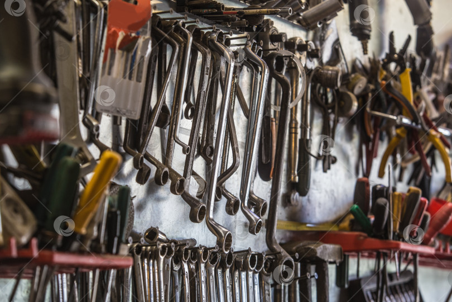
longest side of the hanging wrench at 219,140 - 29 centimetres
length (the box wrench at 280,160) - 33 centimetres
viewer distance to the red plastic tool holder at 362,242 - 139 centimetres
